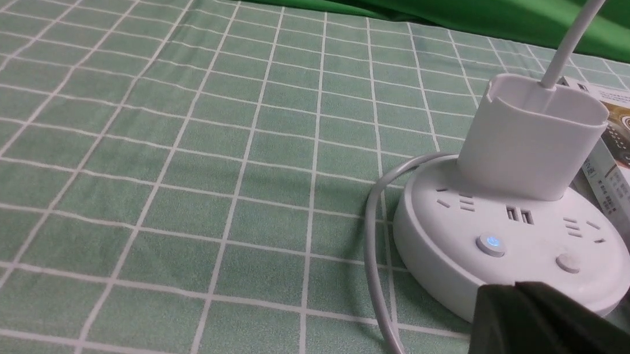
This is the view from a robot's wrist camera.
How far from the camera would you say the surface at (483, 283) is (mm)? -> ~263 mm
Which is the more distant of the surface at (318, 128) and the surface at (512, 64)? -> The surface at (512, 64)
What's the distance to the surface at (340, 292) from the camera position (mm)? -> ~279 mm
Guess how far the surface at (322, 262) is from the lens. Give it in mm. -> ~294 mm
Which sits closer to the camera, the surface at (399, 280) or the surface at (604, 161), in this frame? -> The surface at (399, 280)
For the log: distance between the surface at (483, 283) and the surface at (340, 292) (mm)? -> ~74 mm
